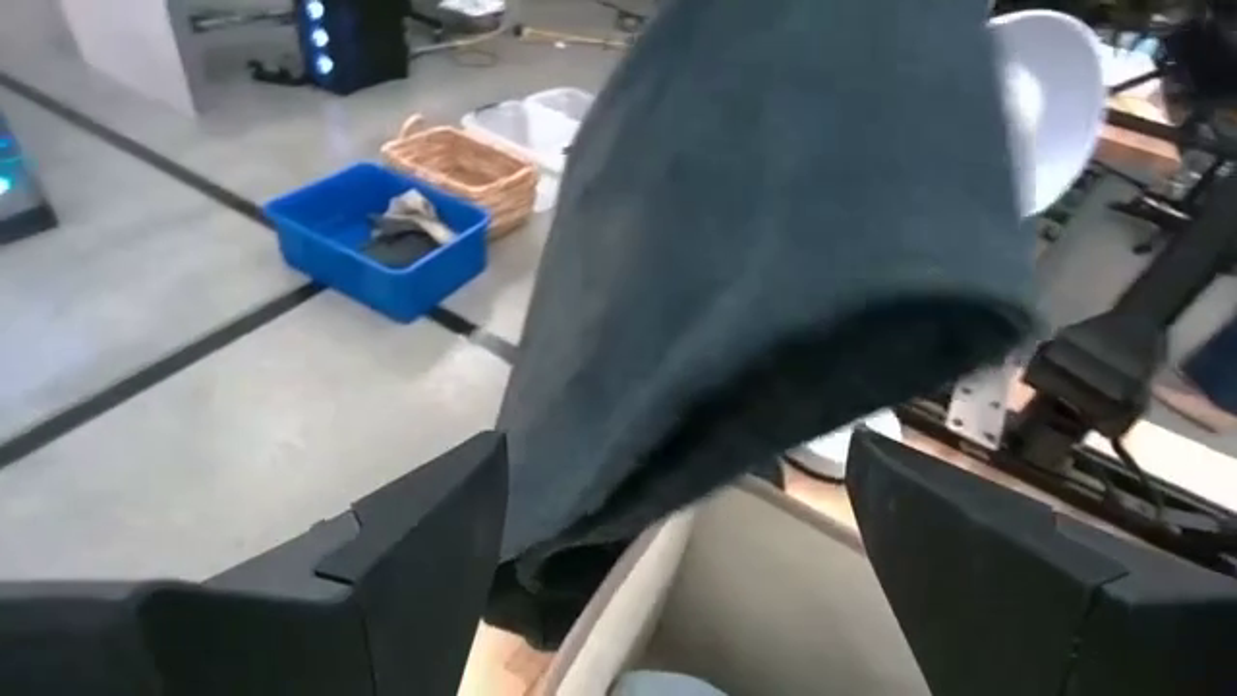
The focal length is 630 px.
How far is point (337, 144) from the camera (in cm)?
270.2
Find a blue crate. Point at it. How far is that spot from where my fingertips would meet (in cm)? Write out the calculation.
Where the fingertips would meet: pixel (682, 463), depth ≈ 11.0 cm
Blue crate: pixel (319, 215), depth ≈ 205.2 cm
Ahead = object depth − fingertip depth = 205.2 − 11.0 = 194.2 cm
Right of the fingertips ≈ -101.5 cm
Down from the fingertips ≈ -47.4 cm
Distance = √(ahead² + right² + down²) = √(194.2² + (-101.5)² + (-47.4)²) = 224.2 cm
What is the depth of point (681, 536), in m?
0.32
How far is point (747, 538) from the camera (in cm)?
30.6
